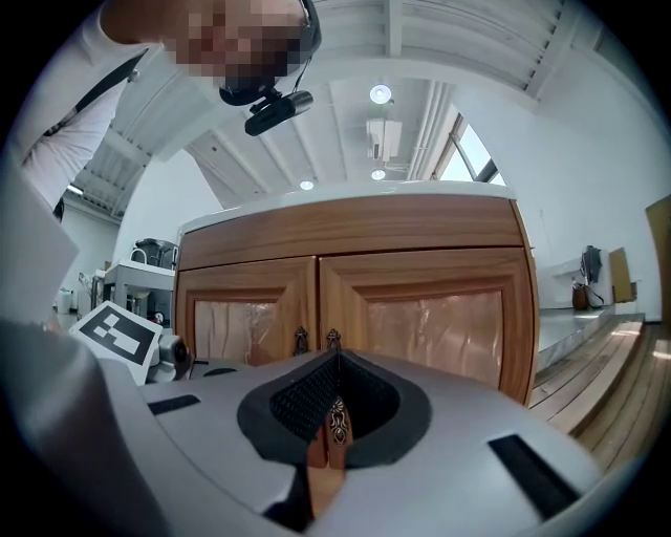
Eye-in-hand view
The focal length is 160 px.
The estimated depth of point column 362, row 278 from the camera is 18 cm.
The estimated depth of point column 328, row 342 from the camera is 17 cm.
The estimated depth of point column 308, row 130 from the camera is 472 cm.
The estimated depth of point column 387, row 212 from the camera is 19 cm.
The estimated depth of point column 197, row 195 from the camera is 306 cm.
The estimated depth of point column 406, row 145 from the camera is 479 cm.
